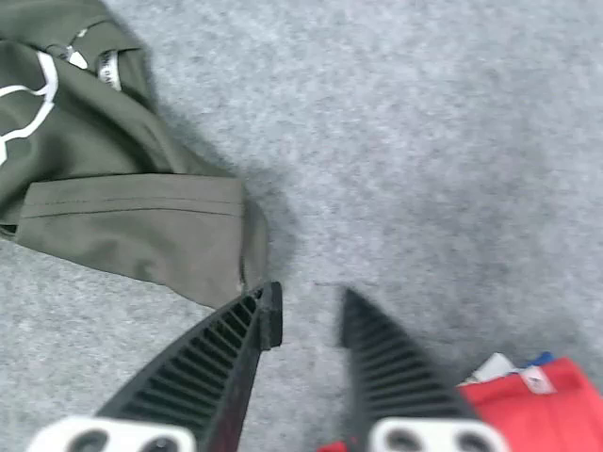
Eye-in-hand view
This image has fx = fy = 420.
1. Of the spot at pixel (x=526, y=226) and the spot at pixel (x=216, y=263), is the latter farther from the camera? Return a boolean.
false
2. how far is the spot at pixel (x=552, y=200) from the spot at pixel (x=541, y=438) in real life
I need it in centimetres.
14.9 centimetres
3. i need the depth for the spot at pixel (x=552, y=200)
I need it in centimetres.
28.5 centimetres
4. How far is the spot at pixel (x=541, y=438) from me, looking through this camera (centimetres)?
22.5 centimetres
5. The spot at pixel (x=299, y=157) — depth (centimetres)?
25.9 centimetres
